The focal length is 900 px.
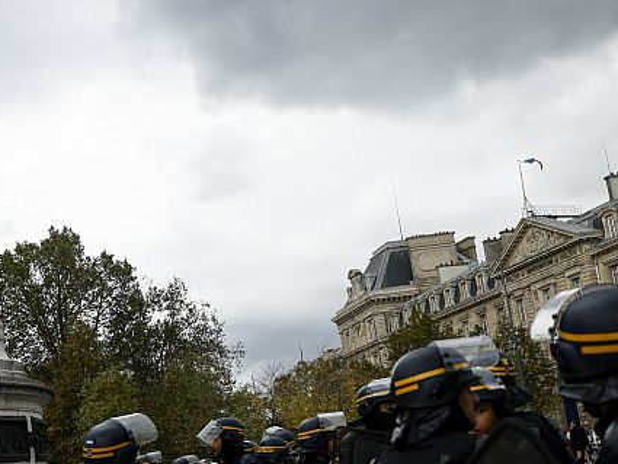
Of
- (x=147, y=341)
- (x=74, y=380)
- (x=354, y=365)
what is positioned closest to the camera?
(x=74, y=380)

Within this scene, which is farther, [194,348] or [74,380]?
[194,348]

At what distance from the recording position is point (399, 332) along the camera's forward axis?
50.3m

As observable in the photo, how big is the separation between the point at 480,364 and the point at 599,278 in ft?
180

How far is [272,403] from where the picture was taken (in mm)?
58076

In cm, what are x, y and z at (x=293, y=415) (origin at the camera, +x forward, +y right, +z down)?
(5465, -102, 1123)

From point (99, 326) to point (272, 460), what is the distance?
1499 inches

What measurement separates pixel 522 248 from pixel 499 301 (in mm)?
4934

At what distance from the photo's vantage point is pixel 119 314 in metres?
45.8

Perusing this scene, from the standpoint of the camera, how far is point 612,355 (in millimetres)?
3282

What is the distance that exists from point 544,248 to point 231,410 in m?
26.3

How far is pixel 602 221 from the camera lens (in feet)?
188

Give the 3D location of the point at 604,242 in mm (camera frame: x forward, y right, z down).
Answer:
(56225, 17739, 685)

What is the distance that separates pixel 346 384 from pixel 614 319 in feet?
185

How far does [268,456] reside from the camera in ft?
29.5

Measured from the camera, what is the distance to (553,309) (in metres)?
3.86

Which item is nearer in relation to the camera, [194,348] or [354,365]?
[194,348]

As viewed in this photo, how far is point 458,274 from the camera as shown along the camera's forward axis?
79117mm

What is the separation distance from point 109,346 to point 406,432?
141 feet

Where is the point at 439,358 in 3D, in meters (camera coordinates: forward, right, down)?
(3.97, 0.57, 0.56)

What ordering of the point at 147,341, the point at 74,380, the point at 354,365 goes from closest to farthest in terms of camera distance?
the point at 74,380 < the point at 147,341 < the point at 354,365

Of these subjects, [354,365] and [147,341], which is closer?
[147,341]

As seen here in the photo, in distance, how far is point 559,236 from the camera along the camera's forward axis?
60274mm
